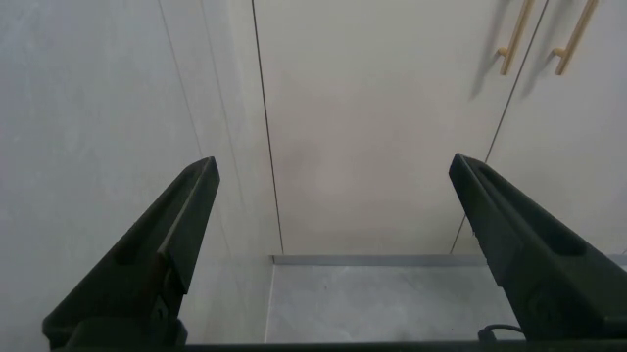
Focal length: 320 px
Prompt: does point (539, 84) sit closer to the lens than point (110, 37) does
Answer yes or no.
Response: No.

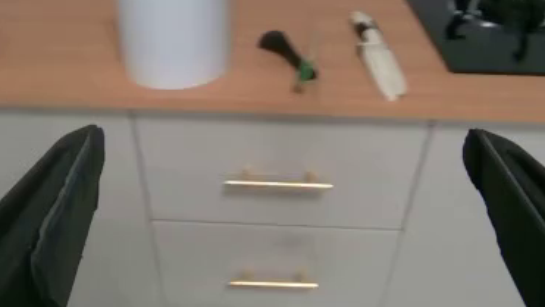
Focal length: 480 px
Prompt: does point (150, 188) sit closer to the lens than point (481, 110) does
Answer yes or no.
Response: No.

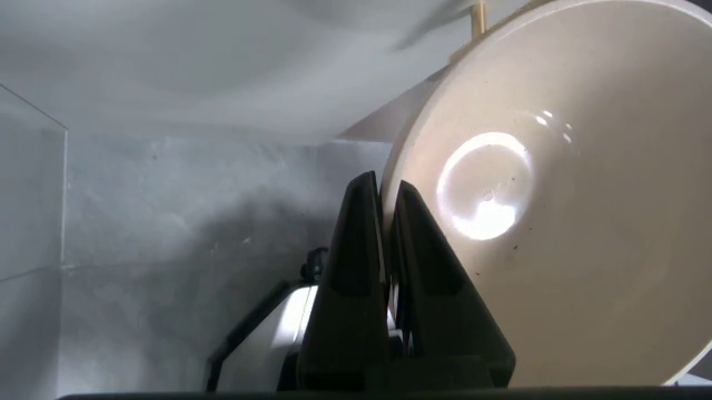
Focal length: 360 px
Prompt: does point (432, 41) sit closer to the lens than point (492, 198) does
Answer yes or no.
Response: No.

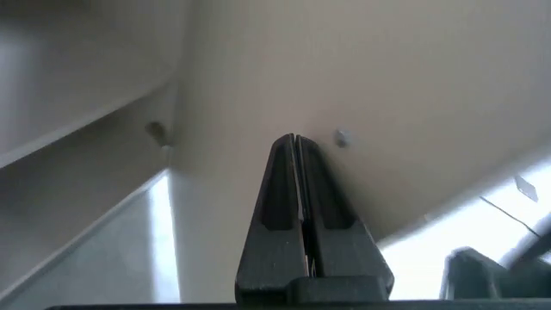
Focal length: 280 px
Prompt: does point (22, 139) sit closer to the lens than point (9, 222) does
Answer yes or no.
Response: Yes.

